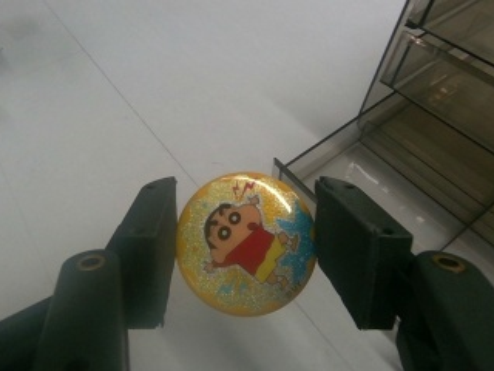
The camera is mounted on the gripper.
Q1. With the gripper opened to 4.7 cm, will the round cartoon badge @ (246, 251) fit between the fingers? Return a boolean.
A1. true

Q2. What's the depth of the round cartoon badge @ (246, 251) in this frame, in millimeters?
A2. ~85 mm

